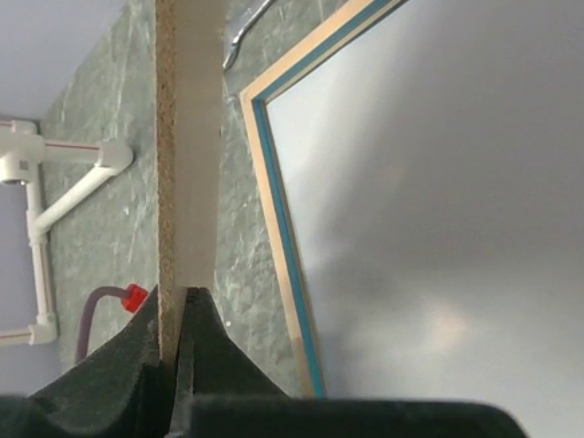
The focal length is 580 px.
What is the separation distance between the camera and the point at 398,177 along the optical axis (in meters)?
0.431

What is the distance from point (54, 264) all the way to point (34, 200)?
123mm

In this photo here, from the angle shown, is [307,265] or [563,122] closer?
[563,122]

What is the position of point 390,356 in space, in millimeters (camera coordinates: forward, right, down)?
(435, 69, 100)

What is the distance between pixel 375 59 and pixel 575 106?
14.9cm

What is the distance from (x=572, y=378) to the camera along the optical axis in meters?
0.343

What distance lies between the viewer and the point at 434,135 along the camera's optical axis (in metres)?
0.408

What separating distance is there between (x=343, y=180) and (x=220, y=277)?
19.1cm

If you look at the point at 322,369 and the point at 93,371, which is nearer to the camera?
the point at 93,371

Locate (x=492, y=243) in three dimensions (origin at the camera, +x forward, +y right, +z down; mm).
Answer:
(378, 120, 15)

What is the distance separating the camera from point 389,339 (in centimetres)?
43.6

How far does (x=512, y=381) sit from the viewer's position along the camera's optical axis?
0.369 metres

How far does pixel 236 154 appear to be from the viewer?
0.572 meters

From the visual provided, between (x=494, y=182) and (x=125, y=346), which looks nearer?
(x=125, y=346)

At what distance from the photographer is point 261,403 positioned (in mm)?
33

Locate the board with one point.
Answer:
(186, 103)

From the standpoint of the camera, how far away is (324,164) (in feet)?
1.587

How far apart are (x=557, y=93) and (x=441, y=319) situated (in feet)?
0.512
